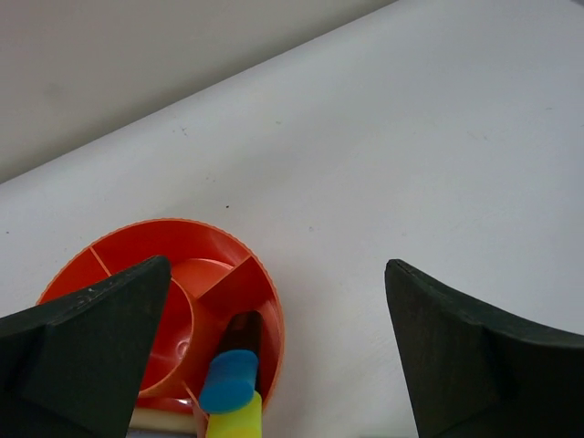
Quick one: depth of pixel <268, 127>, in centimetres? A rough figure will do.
39
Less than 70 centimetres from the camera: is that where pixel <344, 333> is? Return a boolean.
true
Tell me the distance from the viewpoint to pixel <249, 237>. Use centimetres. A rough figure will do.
33
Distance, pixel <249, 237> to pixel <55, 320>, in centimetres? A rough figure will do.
25
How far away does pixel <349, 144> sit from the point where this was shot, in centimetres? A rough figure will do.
37
